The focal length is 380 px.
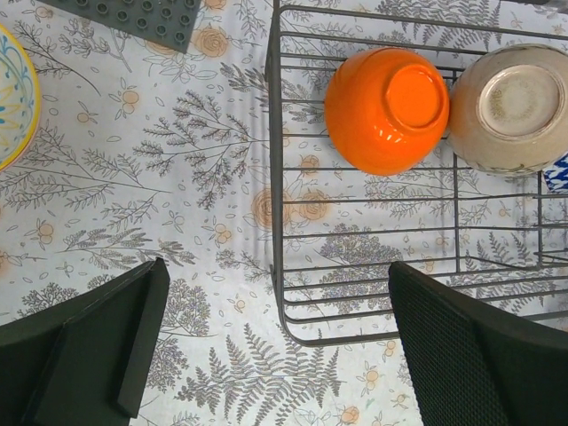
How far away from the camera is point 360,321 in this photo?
0.382 meters

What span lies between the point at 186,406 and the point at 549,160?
377 millimetres

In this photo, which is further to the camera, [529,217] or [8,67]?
[529,217]

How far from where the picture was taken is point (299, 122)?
366mm

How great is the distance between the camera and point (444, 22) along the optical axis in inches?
15.06

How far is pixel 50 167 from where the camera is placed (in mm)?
310

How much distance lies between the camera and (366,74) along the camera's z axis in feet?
1.023

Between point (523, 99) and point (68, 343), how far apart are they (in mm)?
340

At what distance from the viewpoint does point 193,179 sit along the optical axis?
1.115 ft

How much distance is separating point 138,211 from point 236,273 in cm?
10.2

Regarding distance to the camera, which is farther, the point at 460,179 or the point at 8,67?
the point at 460,179

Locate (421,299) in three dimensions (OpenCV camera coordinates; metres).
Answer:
(0.041, 0.026, 0.114)

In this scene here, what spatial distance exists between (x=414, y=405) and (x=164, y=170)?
34.6 centimetres

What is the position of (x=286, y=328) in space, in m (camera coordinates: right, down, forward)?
(0.002, 0.105, 0.345)

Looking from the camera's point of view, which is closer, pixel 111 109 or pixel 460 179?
pixel 111 109

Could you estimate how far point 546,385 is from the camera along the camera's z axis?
6.0 cm

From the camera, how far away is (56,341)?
7.6cm

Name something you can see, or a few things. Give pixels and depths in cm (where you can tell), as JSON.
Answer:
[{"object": "beige bowl", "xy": [519, 108], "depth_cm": 30.0}, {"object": "flat dark grey plate", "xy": [144, 16]}, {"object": "orange bowl", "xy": [387, 109], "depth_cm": 30.5}, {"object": "black wire dish rack", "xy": [285, 266]}]
